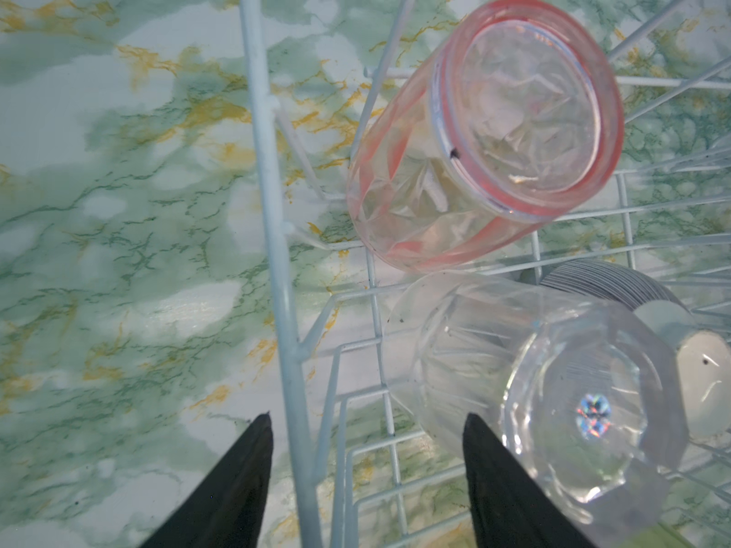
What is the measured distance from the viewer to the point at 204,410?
17.0cm

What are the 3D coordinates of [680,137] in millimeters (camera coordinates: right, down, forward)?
(281, -114, 265)

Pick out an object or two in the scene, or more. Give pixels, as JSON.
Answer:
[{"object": "clear tumbler", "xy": [574, 380]}]

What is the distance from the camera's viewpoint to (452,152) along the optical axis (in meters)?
0.08

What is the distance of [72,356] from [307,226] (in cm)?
13.0

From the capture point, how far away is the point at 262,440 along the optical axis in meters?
0.09

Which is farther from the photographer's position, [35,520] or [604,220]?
[604,220]

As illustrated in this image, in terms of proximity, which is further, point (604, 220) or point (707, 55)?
point (707, 55)

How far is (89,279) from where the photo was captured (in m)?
0.15

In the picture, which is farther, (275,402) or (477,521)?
(275,402)

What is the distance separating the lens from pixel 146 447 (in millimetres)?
163

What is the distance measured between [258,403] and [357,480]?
7.5 cm

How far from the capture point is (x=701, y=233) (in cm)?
27.2

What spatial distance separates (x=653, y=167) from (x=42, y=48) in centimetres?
42.0

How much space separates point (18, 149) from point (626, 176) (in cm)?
39.7

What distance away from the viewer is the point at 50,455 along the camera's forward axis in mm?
153

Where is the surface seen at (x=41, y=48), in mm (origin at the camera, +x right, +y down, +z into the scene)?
(-161, -105, 147)

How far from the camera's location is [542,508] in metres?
0.07
